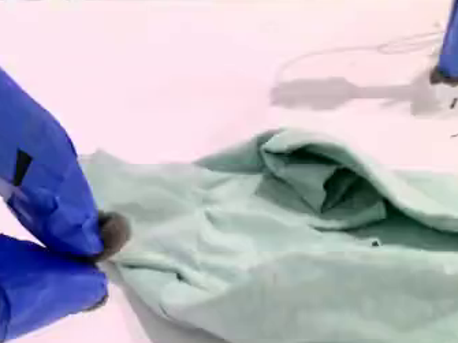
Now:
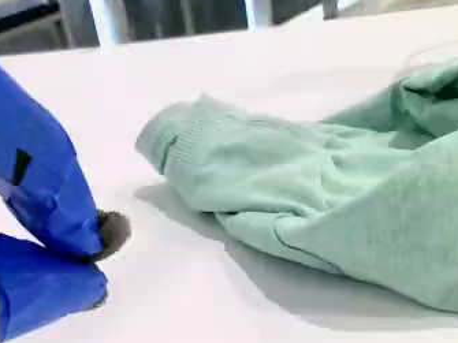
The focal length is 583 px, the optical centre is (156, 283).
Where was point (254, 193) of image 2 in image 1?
[146, 251]
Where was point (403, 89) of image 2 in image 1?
[264, 151]
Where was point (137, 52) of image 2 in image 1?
[28, 16]
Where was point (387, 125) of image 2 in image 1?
[254, 167]
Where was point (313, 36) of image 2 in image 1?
[199, 20]
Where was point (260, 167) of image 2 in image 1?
[149, 224]
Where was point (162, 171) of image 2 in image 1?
hidden
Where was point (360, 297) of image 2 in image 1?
out of view
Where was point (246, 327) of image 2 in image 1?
out of view
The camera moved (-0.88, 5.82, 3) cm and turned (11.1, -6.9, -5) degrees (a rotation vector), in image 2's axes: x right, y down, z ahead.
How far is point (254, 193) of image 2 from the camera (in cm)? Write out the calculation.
Same point in image 1: (146, 251)
Lens distortion: too large to triangulate
Estimated depth ≈ 17.4 cm
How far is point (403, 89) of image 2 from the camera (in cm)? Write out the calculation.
Same point in image 1: (264, 151)
Lens distortion: too large to triangulate
Estimated depth ≈ 18.3 cm
